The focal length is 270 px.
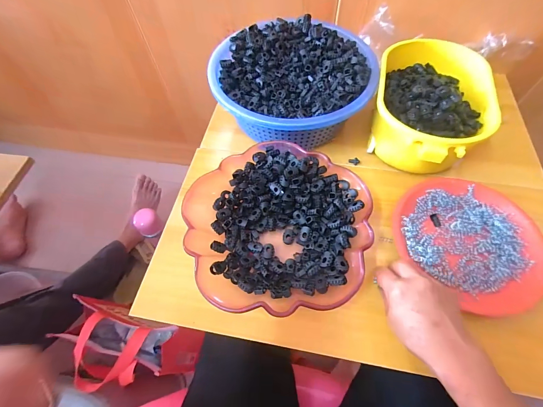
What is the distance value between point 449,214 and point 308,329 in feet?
0.89

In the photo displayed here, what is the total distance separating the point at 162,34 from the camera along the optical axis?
0.64 meters

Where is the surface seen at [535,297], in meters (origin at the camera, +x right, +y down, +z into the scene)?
(0.320, 0.114, 0.322)

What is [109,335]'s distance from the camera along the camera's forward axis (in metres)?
0.69

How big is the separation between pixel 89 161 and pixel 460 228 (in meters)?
1.42

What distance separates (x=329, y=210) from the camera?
1.239ft

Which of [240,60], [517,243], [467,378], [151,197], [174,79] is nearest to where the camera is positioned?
[467,378]

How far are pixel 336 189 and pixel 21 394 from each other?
357 millimetres

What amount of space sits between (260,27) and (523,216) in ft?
1.71

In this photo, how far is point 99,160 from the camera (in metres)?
1.27

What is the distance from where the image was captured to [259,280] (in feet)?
1.12

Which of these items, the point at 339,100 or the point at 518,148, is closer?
the point at 339,100

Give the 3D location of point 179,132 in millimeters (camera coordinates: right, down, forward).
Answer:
(-290, -225, 836)

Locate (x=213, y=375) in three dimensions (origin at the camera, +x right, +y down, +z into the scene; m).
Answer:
(-0.088, 0.261, 0.404)

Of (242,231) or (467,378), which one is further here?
(242,231)

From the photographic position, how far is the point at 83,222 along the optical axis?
117.0 centimetres

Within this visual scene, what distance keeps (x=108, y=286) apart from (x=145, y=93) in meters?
0.56

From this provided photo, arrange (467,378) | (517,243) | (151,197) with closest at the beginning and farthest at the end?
(467,378)
(517,243)
(151,197)

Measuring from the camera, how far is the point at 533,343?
1.122ft

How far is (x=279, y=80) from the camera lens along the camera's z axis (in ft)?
1.46

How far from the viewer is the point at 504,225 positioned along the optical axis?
377mm

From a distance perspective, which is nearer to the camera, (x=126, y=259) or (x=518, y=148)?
(x=518, y=148)

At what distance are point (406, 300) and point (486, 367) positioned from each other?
8.1 centimetres
